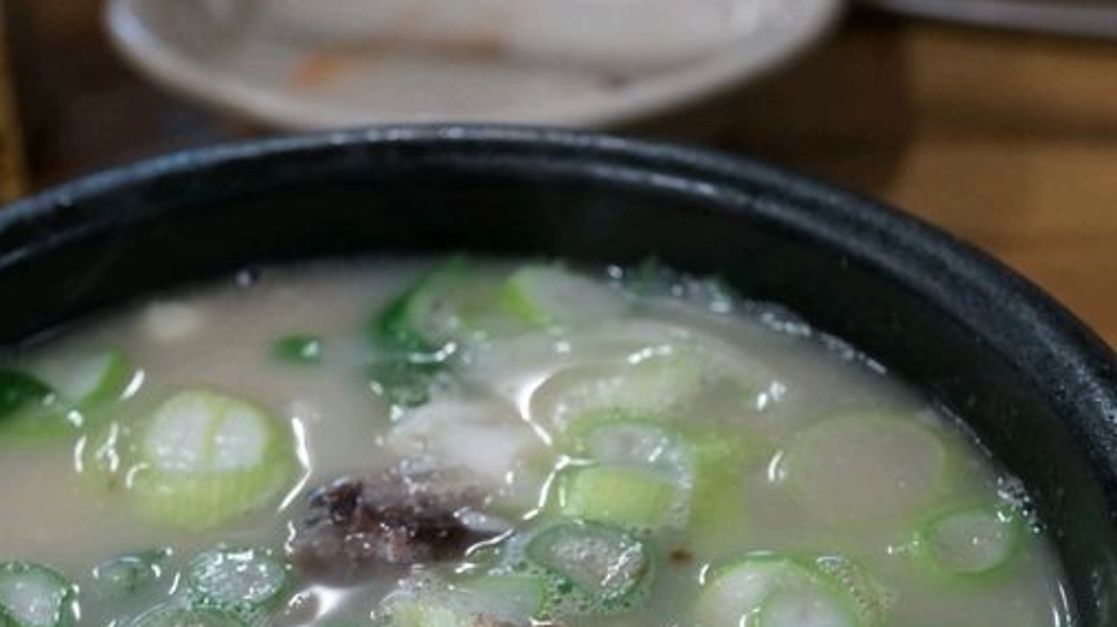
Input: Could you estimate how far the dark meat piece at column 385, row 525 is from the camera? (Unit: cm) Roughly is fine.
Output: 37 centimeters
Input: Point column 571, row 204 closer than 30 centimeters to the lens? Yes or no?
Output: no
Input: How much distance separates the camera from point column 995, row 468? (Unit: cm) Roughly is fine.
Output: 37 centimeters
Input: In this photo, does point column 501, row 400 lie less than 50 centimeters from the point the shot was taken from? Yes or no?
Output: yes
